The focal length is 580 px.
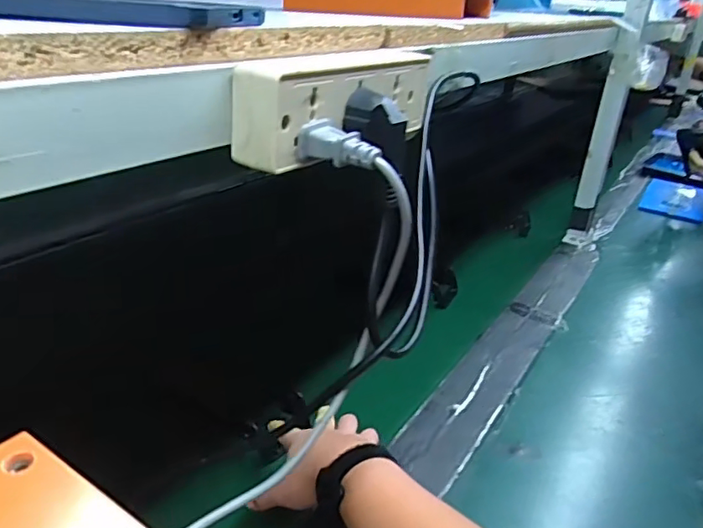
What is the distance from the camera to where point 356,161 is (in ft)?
0.955

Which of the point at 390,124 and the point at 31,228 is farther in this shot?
the point at 31,228

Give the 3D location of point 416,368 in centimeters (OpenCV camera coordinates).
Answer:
(9.0, 14.6, 81.0)

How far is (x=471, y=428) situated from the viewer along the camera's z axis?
0.720 meters

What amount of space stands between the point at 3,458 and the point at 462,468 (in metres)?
0.579

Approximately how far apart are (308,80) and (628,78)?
1091 mm

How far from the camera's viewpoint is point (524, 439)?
2.340 ft

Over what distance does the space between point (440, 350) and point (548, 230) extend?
0.617 m

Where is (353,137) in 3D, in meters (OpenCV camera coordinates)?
(0.001, -0.066, 0.298)

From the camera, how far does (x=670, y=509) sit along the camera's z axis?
0.620 meters

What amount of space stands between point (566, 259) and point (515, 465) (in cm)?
65.6

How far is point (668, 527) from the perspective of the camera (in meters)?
0.601

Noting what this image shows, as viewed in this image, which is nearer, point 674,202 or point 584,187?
point 584,187

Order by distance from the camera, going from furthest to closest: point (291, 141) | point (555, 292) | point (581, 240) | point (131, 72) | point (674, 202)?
1. point (674, 202)
2. point (581, 240)
3. point (555, 292)
4. point (291, 141)
5. point (131, 72)

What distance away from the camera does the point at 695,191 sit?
1627mm

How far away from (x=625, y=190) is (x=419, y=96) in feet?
4.925

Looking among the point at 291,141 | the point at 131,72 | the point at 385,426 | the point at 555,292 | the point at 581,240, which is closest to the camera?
the point at 131,72

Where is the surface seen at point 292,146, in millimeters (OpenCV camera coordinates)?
(-30, -61, 295)

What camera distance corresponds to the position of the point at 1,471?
15.1 centimetres

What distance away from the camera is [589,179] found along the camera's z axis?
127.5 centimetres

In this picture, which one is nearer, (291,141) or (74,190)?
(291,141)

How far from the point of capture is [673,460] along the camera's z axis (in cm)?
67.7

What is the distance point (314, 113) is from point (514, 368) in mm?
641
